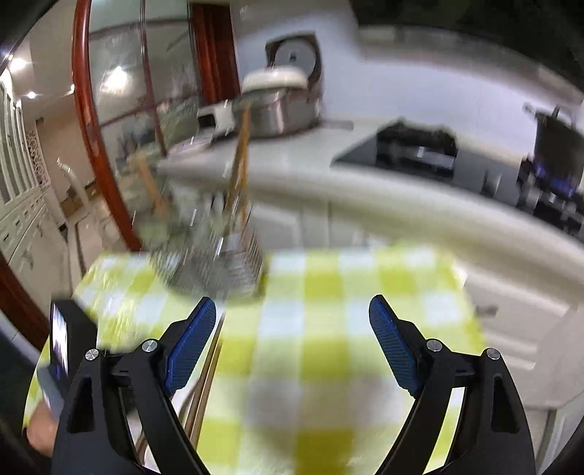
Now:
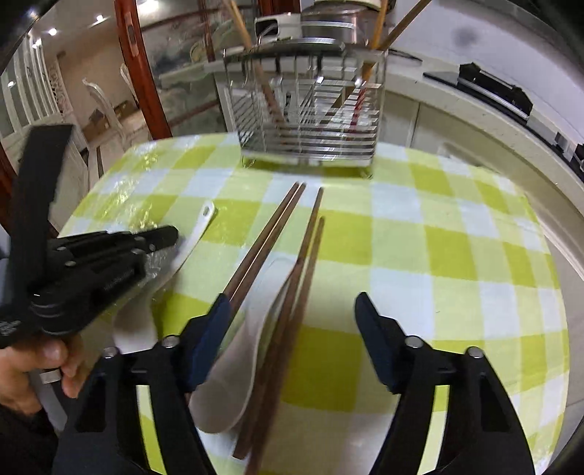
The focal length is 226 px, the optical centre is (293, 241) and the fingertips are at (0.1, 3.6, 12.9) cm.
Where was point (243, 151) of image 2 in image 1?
[168, 287]
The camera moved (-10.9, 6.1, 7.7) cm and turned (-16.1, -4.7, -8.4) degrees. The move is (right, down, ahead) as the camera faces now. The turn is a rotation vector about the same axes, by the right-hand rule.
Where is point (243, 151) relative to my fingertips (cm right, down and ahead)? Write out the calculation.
In image 1: (168, 287)
Lens distortion: too large to triangulate
Depth by eye ≈ 24.7 cm
Right of the camera ≈ -5.9 cm
Down from the camera ≈ -10.6 cm
From the fingertips = (right, down, depth) − fingertips = (-5.9, -10.6, 24.7) − (0.1, 3.6, 12.9) = (-6.0, -14.2, 11.8) cm
Between the fingers? no
